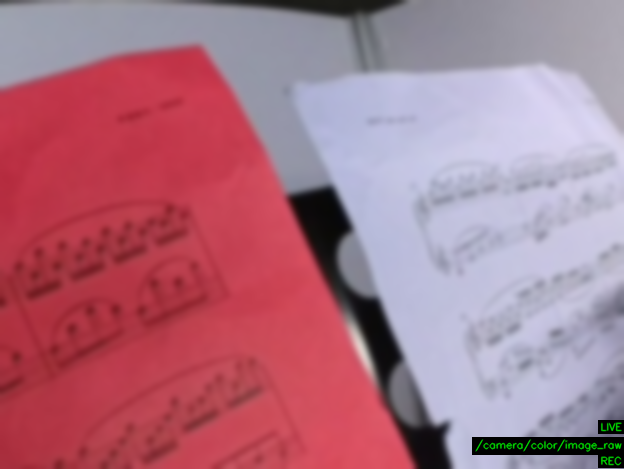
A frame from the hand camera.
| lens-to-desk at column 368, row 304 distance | 17.7 cm |
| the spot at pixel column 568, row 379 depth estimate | 21.5 cm |
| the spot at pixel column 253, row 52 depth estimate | 72.1 cm |
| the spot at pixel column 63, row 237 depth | 14.2 cm |
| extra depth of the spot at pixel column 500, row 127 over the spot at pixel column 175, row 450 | 10.0 cm |
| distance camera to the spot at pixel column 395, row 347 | 17.6 cm |
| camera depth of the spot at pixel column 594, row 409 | 21.9 cm |
